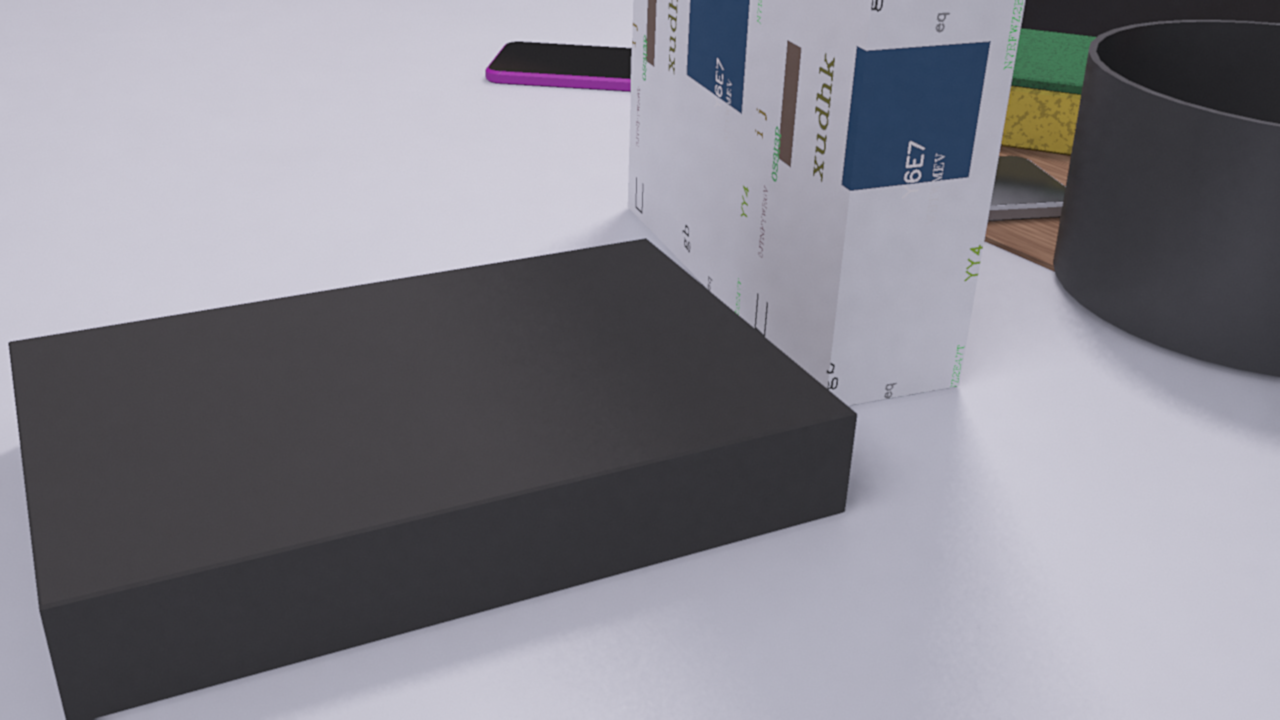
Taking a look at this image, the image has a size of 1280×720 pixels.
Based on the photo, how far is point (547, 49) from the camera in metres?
0.844

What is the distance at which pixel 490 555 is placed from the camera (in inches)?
13.69

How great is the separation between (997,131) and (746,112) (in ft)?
0.320

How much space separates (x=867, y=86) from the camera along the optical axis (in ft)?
1.323

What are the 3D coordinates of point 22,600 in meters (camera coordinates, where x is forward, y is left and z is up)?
(0.355, 0.170, -0.066)

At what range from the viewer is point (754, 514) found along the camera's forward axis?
385 mm

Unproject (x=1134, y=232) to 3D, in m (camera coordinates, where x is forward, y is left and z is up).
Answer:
(0.500, -0.192, 0.050)

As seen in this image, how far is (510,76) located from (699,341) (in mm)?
421

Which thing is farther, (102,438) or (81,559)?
(102,438)

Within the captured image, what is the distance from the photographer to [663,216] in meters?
0.580

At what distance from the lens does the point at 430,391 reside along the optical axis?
1.274 feet

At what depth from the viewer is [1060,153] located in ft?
2.309

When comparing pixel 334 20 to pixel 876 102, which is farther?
pixel 334 20

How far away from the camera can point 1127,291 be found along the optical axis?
0.510m

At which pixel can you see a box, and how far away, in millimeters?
[395, 461], 354 millimeters

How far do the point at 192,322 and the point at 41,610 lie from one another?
145mm

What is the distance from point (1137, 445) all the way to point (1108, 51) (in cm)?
20.2

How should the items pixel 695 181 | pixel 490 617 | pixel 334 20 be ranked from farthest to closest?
pixel 334 20
pixel 695 181
pixel 490 617
